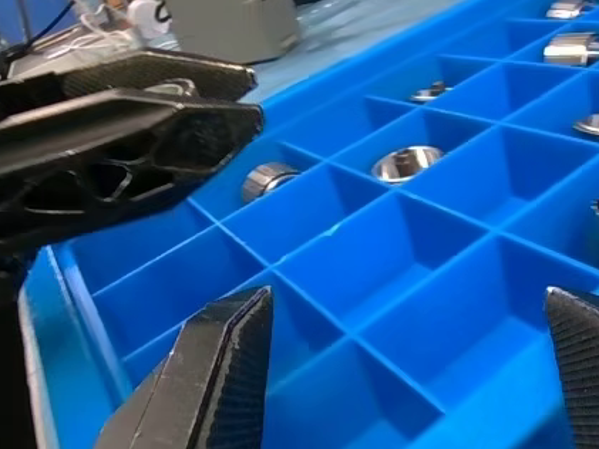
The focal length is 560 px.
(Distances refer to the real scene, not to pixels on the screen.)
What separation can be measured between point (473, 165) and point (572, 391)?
0.14m

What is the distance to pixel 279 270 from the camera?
0.617 feet

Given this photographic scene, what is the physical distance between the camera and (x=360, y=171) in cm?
24.8

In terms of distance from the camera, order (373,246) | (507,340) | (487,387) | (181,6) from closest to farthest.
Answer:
(487,387) → (507,340) → (373,246) → (181,6)

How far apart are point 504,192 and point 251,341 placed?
171 mm

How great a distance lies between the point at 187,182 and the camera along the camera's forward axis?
0.428 feet

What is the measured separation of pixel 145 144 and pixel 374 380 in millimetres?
86

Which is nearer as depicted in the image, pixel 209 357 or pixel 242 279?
pixel 209 357

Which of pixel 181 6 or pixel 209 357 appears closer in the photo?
pixel 209 357

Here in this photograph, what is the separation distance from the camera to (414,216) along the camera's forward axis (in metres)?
0.20

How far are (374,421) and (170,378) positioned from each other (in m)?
0.10

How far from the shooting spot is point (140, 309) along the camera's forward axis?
210mm

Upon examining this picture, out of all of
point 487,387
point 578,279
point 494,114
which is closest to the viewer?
point 487,387

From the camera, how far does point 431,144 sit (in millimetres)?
260

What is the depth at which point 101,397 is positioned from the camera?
0.458 feet

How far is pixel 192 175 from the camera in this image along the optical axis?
0.13 m

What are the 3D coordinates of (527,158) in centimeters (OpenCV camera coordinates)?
(8.9, -2.6, 21.4)

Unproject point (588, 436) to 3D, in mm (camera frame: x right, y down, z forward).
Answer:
(46, 34, 83)

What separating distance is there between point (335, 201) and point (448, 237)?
2.52 inches

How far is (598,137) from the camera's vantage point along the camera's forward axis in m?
0.21

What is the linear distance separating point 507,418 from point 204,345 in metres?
0.06

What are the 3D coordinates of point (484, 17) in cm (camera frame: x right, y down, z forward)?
(10.5, -11.8, 31.6)

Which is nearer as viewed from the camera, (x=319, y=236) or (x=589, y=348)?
(x=589, y=348)
